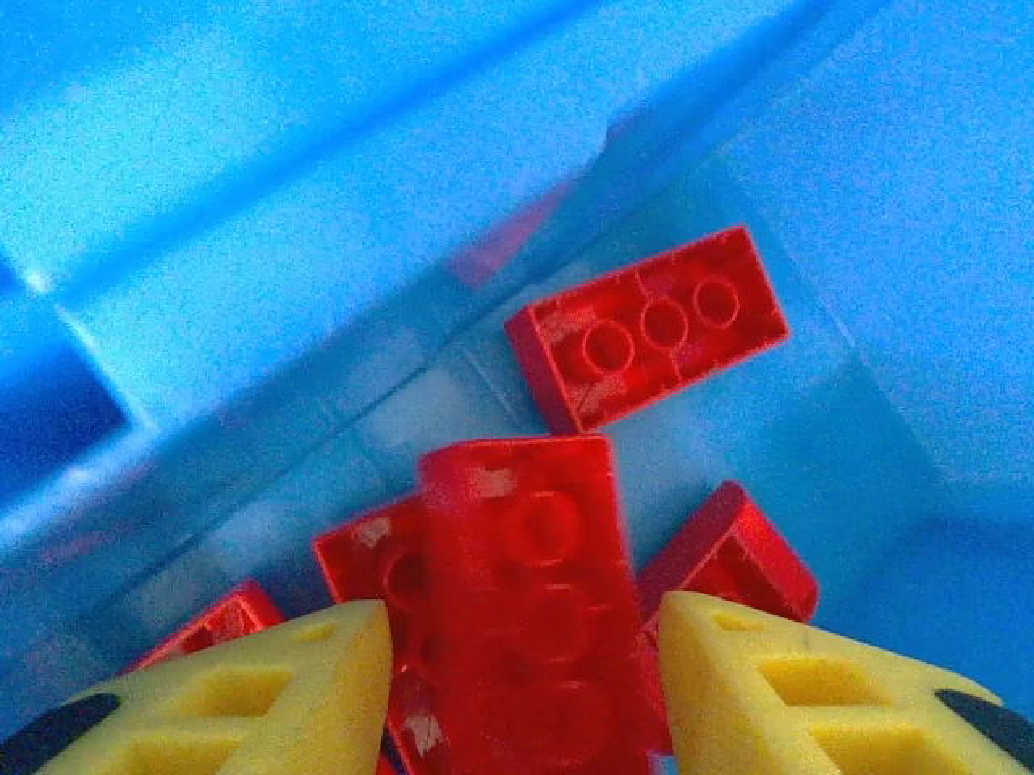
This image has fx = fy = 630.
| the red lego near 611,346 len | 6.7 cm |
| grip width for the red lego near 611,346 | 3.2 cm |
